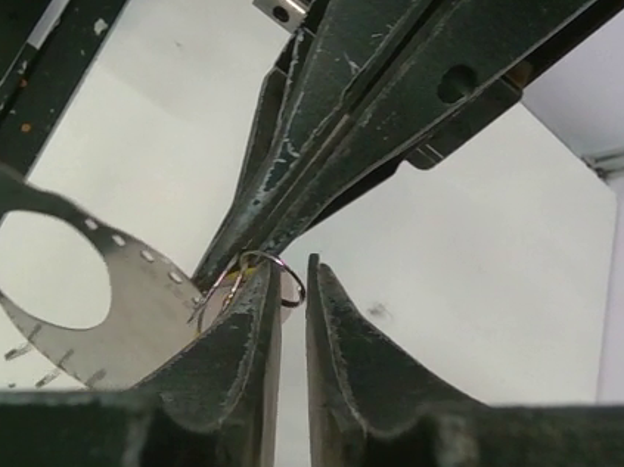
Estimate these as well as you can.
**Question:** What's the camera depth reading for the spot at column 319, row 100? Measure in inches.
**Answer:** 5.8 inches

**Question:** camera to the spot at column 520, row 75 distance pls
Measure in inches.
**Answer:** 6.7 inches

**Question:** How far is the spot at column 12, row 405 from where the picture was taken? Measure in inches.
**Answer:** 1.3 inches

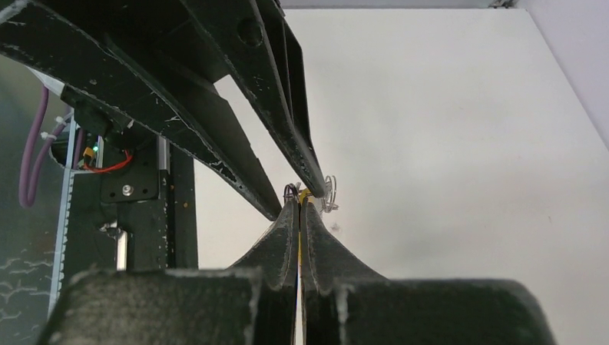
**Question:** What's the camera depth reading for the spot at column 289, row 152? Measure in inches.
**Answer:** 5.3 inches

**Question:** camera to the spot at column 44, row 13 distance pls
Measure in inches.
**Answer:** 3.3 inches

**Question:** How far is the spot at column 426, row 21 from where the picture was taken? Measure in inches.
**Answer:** 25.6 inches

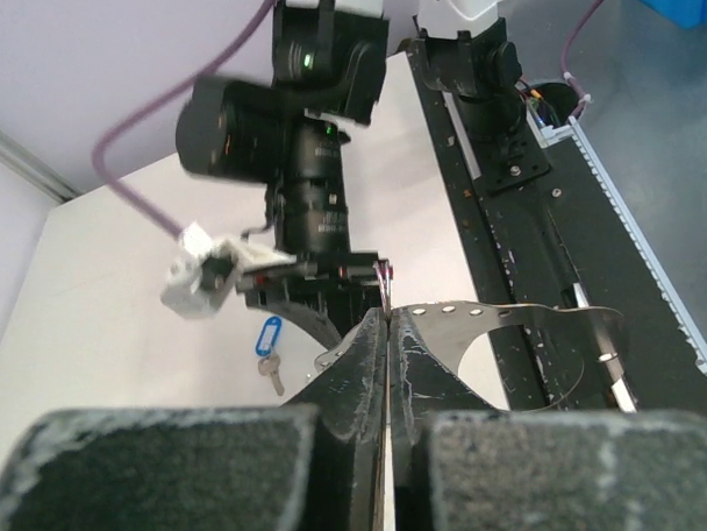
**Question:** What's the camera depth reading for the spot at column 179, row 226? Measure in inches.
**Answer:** 29.8 inches

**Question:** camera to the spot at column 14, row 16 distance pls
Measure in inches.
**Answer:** 29.5 inches

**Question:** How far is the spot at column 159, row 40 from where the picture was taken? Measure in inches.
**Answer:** 31.1 inches

